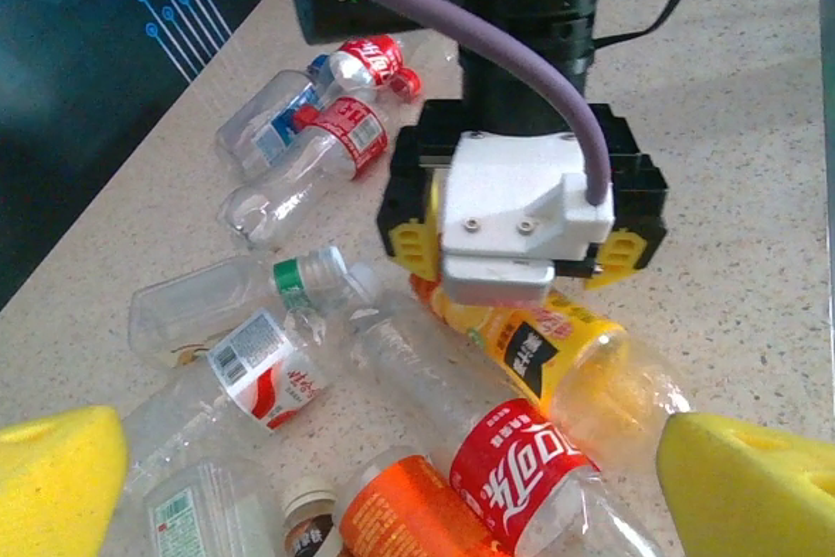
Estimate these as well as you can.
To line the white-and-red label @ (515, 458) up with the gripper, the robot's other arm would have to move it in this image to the left.
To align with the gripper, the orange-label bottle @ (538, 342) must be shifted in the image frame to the left.
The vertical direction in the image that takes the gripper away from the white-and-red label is up.
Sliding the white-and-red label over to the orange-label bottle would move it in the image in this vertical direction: up.
